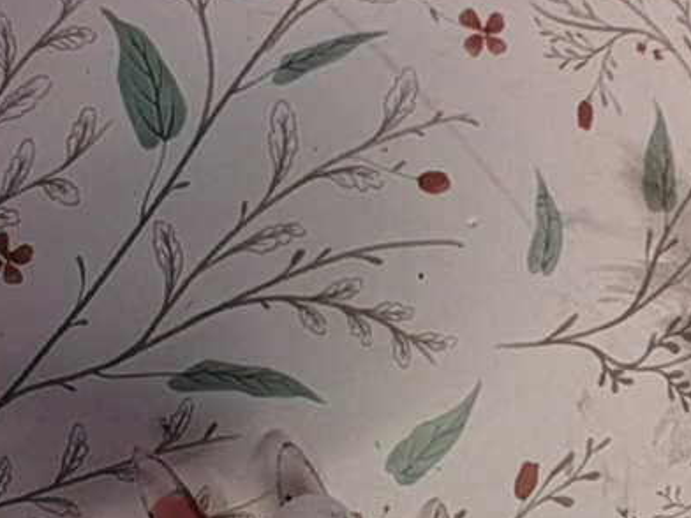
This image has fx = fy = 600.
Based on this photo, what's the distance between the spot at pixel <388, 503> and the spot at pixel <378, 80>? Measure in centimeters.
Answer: About 10.4 cm.
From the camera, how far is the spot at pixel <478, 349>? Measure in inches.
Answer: Around 5.8 in.
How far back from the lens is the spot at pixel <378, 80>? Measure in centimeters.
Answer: The camera is 13.8 cm from the spot at pixel <378, 80>.
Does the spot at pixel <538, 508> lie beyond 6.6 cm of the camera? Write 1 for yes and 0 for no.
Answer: 1
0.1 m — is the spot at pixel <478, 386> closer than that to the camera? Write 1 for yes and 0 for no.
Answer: 0
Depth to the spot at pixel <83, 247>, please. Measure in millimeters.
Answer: 125 mm.
